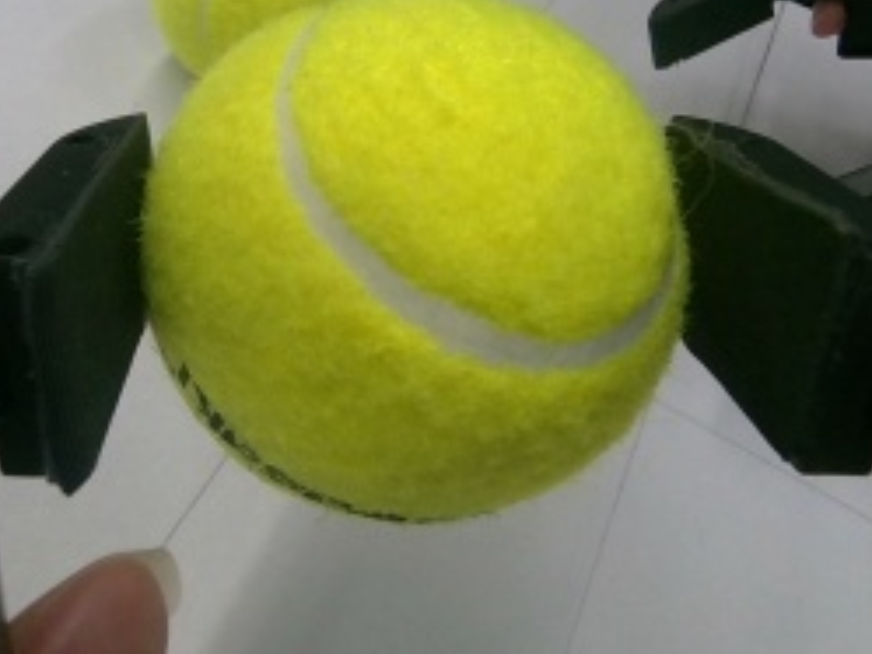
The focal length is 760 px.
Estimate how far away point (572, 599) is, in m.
0.182
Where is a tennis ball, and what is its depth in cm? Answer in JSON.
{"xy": [414, 246], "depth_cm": 6.2}
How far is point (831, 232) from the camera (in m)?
0.075
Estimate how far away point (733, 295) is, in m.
0.090
